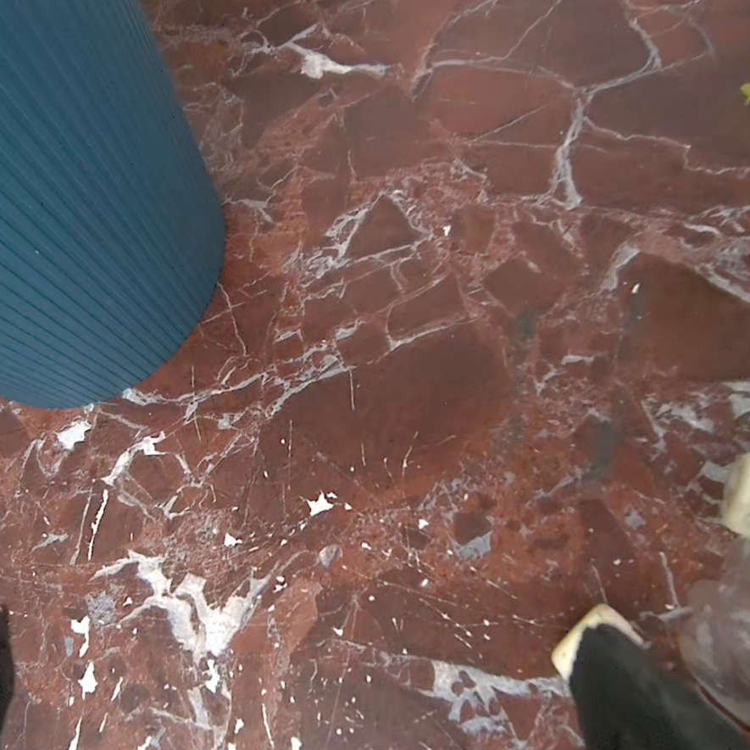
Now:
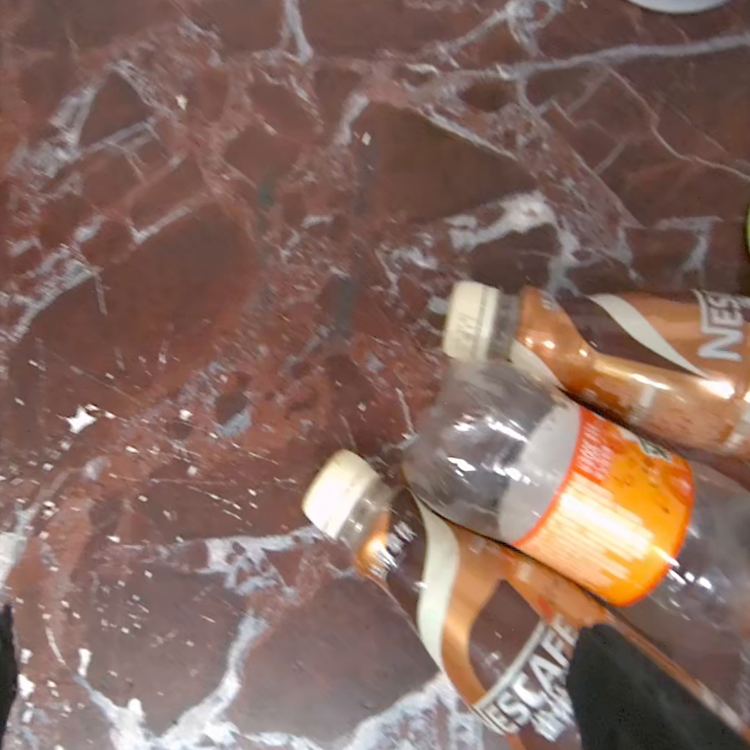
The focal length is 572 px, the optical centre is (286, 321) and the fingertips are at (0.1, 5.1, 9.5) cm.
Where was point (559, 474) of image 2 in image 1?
out of view
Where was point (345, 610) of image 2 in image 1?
out of view
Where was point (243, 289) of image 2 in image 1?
[493, 412]
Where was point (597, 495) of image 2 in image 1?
out of view
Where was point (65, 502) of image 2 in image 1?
[295, 581]
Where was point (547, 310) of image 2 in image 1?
out of view
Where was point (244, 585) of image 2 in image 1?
[470, 722]
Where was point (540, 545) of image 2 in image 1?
out of view
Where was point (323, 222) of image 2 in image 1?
[583, 362]
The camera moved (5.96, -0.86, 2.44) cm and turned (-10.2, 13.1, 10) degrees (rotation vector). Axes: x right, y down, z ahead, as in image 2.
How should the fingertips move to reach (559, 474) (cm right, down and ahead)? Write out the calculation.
Match in image 1: out of view, so can't triangulate
Depth ≈ 19.9 cm
Right of the camera ≈ 9.5 cm
Down from the camera ≈ 5.0 cm
Offset = (right, down, depth) - fingertips = (9.5, 5.0, 19.9) - (0.1, 5.1, 9.5) = (9.4, -0.1, 10.4) cm
Would the fingertips close on that exact spot? no
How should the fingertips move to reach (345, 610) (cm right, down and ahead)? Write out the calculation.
Match in image 1: out of view, so can't triangulate
Depth ≈ 25.0 cm
Right of the camera ≈ 2.6 cm
Down from the camera ≈ 11.8 cm
Offset = (right, down, depth) - fingertips = (2.6, 11.8, 25.0) - (0.1, 5.1, 9.5) = (2.5, 6.7, 15.5) cm
Would the fingertips close on that exact spot? no
